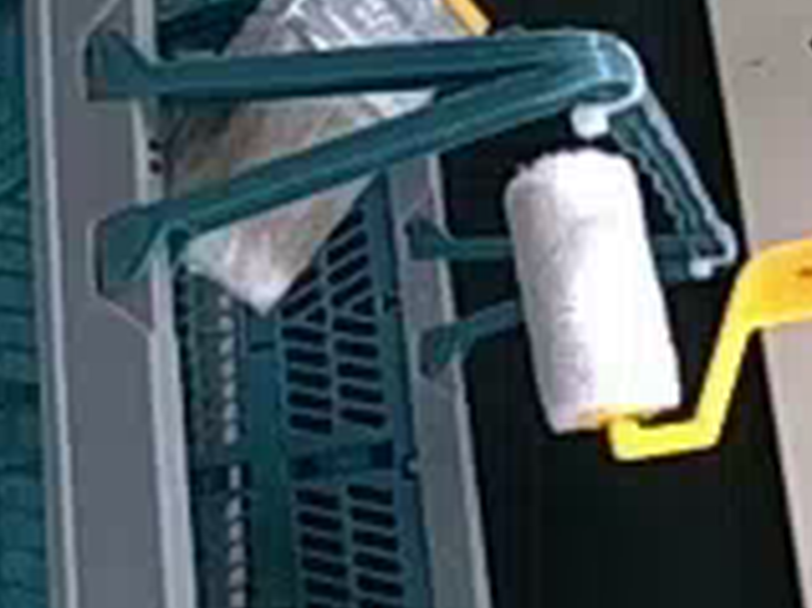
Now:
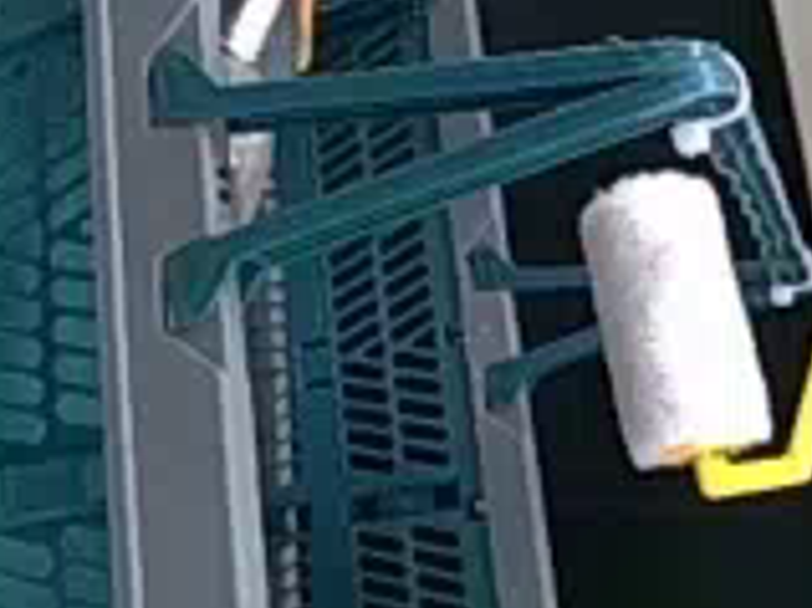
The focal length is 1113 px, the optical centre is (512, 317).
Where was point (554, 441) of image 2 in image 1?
[485, 404]
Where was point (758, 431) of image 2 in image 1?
[667, 397]
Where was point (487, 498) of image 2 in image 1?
[420, 457]
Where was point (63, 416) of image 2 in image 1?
[2, 372]
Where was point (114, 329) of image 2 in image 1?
[50, 291]
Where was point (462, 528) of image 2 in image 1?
[396, 487]
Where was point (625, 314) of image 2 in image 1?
[544, 284]
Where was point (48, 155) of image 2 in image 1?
out of view
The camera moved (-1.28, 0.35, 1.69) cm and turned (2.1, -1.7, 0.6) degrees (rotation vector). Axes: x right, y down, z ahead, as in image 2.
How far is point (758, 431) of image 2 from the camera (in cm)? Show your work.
In image 1: (667, 397)
Lens distortion: small
Corrected for the turn = (667, 397) rotated by (-2.1, 1.7, -0.6) degrees = (702, 437)
Disparity in x = 702 - 758 = -56 px
Pixels from centre = 702 - 512 = 190 px
Depth = (focal length * move right - pixels from centre * move ahead) / disparity = (1113 * (-1.28) - 190 * 1.69) / (-56) = (-1424.64 - 321.1) / (-56) = -1745.74 / (-56) = 31.2 cm
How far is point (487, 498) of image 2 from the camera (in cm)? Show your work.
In image 1: (420, 457)
Lens distortion: small
Corrected for the turn = (420, 457) rotated by (-2.1, 1.7, -0.6) degrees = (454, 499)
Disparity in x = 454 - 487 = -33 px
Pixels from centre = 454 - 512 = -58 px
Depth = (focal length * move right - pixels from centre * move ahead) / disparity = (1113 * (-1.28) - (-58) * 1.69) / (-33) = (-1424.64 - (-98.02)) / (-33) = -1326.62 / (-33) = 40.2 cm
